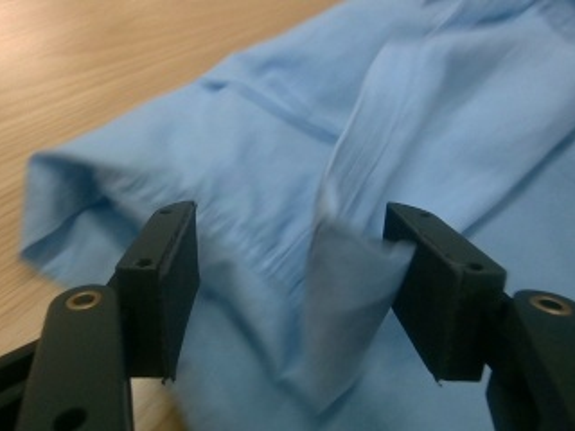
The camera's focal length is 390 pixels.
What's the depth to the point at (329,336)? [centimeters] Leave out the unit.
9.6

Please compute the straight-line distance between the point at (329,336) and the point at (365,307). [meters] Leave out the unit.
0.011

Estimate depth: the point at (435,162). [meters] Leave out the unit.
0.172

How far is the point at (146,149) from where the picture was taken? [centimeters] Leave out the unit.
13.5

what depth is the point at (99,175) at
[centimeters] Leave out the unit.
12.0

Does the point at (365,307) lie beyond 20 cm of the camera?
No

